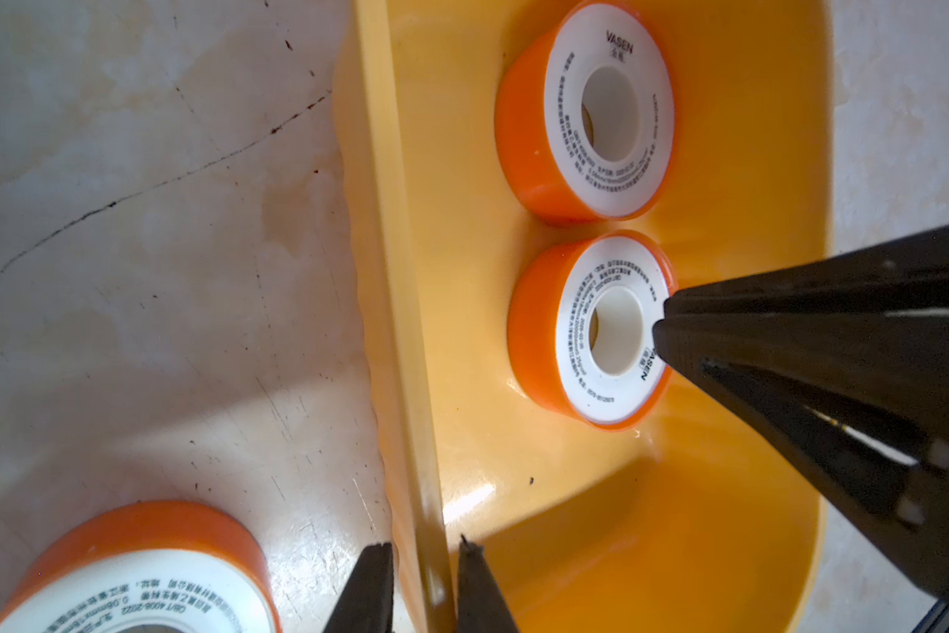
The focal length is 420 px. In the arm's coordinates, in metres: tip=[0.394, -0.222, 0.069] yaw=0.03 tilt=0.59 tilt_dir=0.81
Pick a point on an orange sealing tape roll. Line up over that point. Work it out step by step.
Orange sealing tape roll: at (590, 292)
Spot straight below the gripper: (413, 573)
Error right in the image ≈ 0.084 m
Error up in the image ≈ 0.061 m
Image right, in the arm's axes = (cos(yaw), sin(yaw)) = (cos(0.03), sin(0.03)) = (1.000, 0.030)
Image up, in the arm's axes = (-sin(yaw), cos(yaw)) = (-0.030, 1.000)
Move = error right × image right + error up × image up = 0.084 × (1.000, 0.030) + 0.061 × (-0.030, 1.000) = (0.082, 0.064) m
Target = tip + move = (0.394, -0.222) + (0.082, 0.064) = (0.476, -0.158) m
Length of the move = √(0.082² + 0.064²) = 0.104 m
Lined up before moving (within 0.02 m)? 0.104 ≥ 0.02, so no
